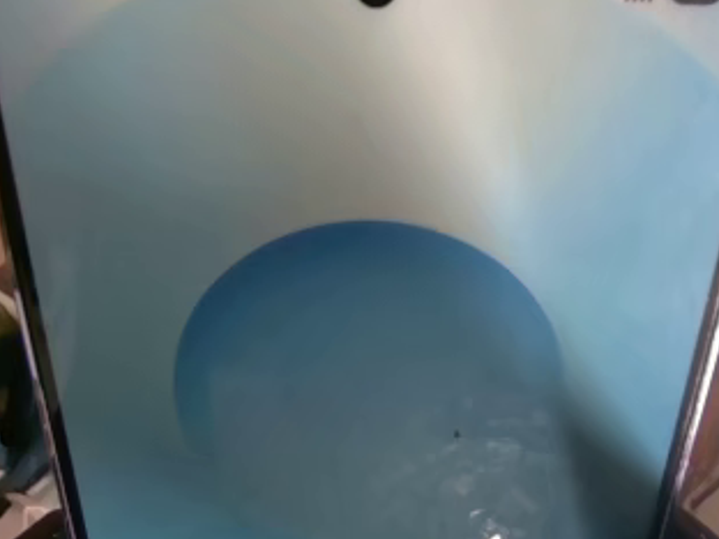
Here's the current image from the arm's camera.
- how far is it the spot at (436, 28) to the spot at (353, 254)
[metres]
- 0.024 m
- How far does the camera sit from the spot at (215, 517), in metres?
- 0.090 m
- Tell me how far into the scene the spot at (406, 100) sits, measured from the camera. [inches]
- 2.8 in
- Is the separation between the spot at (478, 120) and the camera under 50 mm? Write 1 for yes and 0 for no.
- 0
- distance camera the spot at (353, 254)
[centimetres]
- 7.7 cm
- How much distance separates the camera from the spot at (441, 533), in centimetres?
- 9.2 cm
